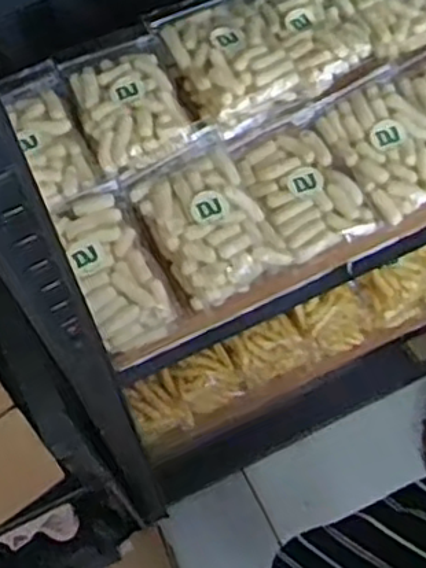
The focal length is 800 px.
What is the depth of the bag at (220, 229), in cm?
63.2
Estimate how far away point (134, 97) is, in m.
0.667
